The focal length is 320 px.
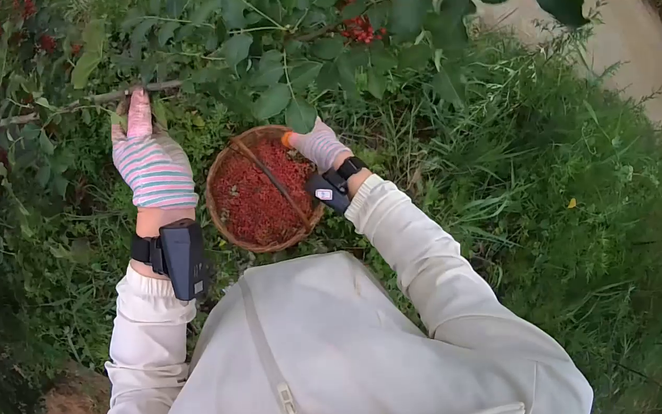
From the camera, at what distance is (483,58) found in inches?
42.19

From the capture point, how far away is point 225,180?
1.135 meters

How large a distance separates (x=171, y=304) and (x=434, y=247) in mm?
306

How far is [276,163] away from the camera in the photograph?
3.767 feet

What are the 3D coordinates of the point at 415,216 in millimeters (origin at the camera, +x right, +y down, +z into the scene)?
(111, 14, 415)

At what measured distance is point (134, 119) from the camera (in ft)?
0.823

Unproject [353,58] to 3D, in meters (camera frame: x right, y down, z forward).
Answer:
(0.021, -0.117, 0.238)

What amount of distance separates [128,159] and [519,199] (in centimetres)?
122.4

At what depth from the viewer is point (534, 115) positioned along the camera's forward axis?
3.639 feet

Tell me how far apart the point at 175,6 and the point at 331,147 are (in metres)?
0.313

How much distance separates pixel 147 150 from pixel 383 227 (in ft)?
0.998

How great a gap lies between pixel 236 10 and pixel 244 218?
3.254ft

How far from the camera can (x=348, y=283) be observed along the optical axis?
417 millimetres

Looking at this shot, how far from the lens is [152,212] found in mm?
261

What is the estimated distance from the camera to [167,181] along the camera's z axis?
26.8cm

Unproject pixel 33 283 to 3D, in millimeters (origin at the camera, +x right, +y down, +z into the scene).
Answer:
(-1240, 394, 910)

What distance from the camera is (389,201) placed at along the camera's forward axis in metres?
0.437

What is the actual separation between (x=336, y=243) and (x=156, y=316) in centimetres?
102.1
